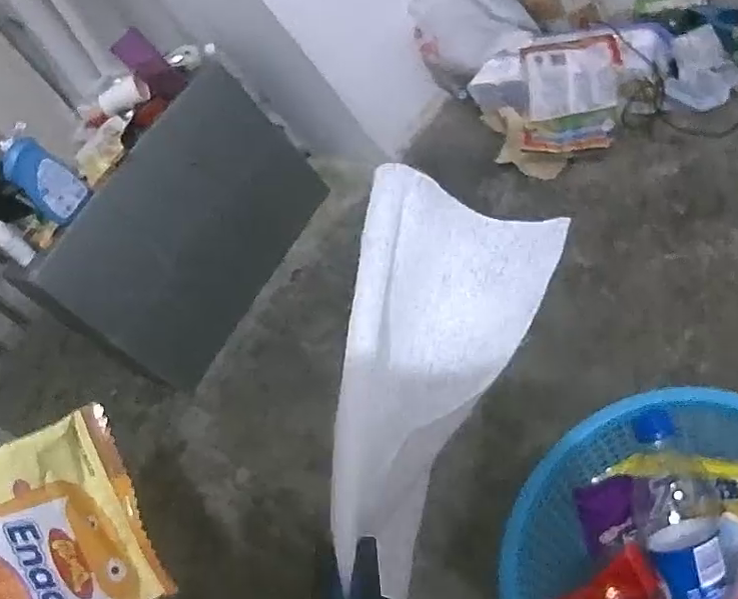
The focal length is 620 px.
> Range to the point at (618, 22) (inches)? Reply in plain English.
44 inches from the camera.
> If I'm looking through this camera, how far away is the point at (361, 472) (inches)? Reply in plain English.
The camera is 4 inches from the point at (361, 472).
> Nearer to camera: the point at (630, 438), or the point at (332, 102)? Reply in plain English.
That would be the point at (630, 438).
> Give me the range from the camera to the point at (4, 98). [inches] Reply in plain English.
Approximately 44 inches.
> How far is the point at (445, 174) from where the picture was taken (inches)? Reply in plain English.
I'd say 46 inches.
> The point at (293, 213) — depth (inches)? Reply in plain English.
Looks like 51 inches.
